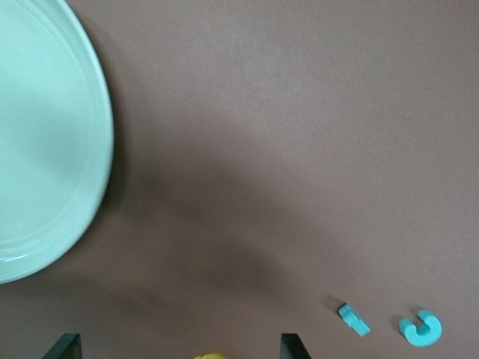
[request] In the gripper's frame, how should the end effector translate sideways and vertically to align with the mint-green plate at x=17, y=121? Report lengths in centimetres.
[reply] 10.2 centimetres left, then 11.4 centimetres up
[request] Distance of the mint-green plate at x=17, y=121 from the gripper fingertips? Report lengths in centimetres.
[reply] 16.1 centimetres
